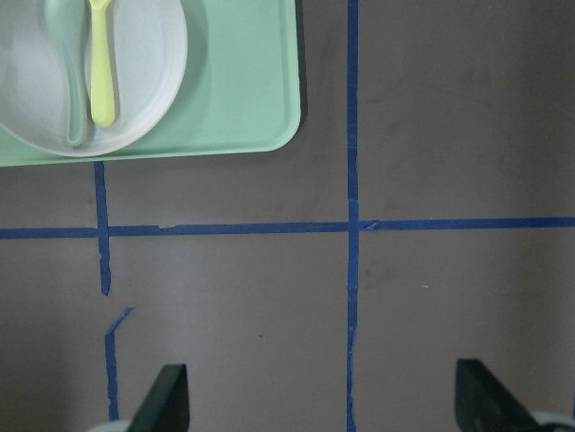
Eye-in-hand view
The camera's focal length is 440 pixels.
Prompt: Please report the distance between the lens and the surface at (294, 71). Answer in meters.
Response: It's roughly 0.405 m from the lens.

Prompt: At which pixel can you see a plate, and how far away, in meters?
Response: (151, 42), 0.404 m

